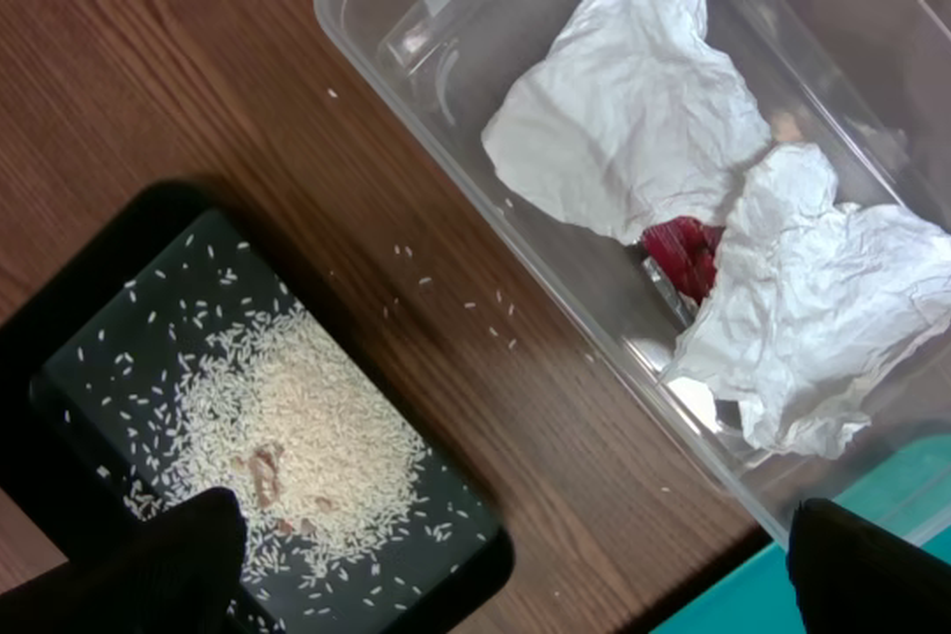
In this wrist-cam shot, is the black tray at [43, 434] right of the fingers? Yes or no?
no
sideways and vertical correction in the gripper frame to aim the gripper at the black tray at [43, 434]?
The gripper should go 10.9 in left and 5.3 in down.
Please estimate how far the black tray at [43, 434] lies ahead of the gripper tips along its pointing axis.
Looks like 7.7 in.
